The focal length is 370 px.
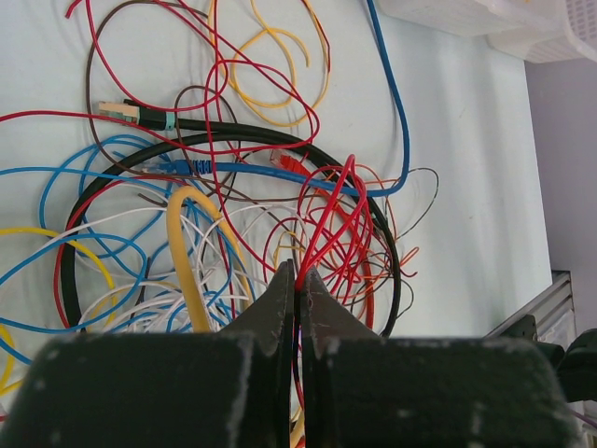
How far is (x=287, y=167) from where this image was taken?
27.8 cm

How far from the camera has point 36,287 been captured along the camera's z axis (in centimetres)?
19.2

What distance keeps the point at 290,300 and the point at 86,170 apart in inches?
6.68

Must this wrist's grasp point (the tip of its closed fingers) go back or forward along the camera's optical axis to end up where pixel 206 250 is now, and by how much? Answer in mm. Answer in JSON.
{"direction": "forward", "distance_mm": 102}

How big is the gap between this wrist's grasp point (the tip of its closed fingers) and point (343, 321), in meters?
0.06

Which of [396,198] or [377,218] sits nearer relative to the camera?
[377,218]

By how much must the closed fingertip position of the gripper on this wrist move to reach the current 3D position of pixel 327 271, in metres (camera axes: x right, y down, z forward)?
(0.025, 0.021, 0.168)

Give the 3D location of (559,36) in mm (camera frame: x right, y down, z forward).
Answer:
(331, -244, 464)

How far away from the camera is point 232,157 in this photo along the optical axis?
10.60 inches

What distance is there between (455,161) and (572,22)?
16.28 inches

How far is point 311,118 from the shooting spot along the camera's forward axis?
0.32 metres

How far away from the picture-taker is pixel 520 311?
566mm

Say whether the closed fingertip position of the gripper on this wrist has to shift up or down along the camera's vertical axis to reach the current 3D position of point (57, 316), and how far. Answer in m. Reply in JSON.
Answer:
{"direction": "down", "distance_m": 0.032}

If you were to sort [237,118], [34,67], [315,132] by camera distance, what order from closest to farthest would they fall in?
[34,67], [237,118], [315,132]

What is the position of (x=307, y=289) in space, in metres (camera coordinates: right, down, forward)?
(0.002, 0.019, 0.109)

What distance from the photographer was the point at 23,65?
0.19m

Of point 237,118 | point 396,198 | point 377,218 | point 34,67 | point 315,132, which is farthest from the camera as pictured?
point 396,198

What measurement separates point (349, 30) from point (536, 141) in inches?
21.26

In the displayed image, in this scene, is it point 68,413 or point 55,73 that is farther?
point 55,73

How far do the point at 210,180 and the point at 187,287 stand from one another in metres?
0.11

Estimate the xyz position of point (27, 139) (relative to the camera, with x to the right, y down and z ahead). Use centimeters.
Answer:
(-14.7, -4.7, 19.3)

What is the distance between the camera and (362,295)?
34.5 cm

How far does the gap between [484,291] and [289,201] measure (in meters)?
0.35

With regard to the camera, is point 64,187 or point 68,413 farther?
point 64,187

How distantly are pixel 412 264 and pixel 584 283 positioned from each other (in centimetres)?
52.4

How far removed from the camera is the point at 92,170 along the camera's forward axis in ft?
0.69

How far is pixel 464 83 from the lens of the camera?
495 millimetres
